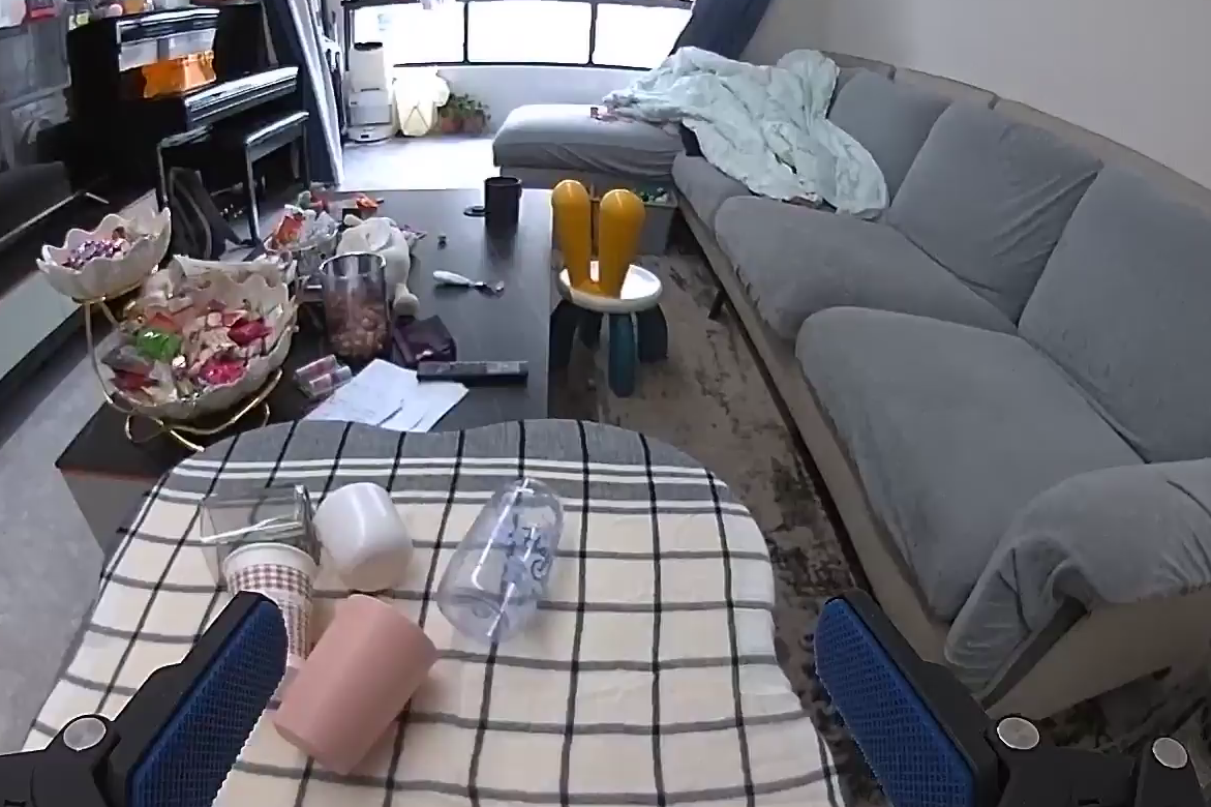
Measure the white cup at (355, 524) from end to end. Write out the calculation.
Physical size ≈ 8.5 cm
Opposite edges: (338, 489), (387, 589)
Size in pixels = √((387 - 338)² + (589 - 489)²) = 111 px
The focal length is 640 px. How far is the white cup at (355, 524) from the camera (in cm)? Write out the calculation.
Depth = focal length × physical size / size in pixels = 640 × 8.5 / 111 = 49.0 cm
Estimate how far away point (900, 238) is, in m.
1.587
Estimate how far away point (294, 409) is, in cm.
82.0
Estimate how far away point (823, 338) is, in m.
1.102
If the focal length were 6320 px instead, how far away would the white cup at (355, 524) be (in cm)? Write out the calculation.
Depth = focal length × physical size / size in pixels = 6320 × 8.5 / 111 = 484.0 cm
